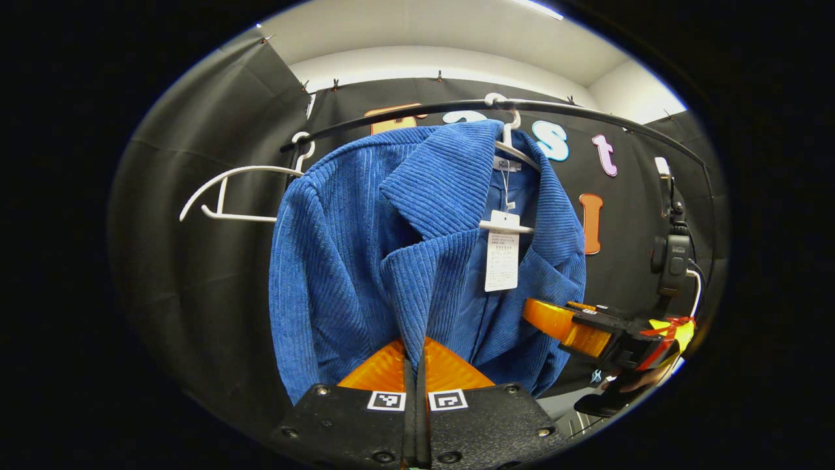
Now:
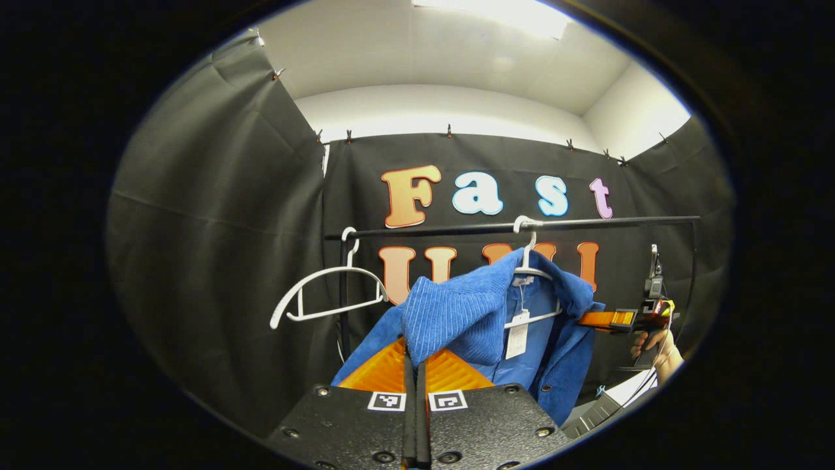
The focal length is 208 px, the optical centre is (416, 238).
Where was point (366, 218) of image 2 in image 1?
hidden
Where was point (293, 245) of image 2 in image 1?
[266, 182]
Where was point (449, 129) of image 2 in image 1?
[439, 74]
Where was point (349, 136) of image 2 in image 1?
[336, 84]
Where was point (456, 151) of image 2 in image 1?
[445, 93]
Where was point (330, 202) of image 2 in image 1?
hidden
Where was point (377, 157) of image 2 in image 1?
[362, 99]
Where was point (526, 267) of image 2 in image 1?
[508, 146]
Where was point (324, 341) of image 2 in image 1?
hidden
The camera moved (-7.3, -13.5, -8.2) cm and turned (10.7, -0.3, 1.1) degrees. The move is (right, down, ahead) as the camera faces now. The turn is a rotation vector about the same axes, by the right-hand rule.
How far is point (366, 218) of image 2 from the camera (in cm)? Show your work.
Match in image 1: hidden, so can't triangulate
Depth by eye ≈ 94.3 cm
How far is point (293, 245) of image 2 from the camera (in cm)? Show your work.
Match in image 1: (266, 182)
Lens distortion: too large to triangulate
Depth by eye ≈ 70.9 cm
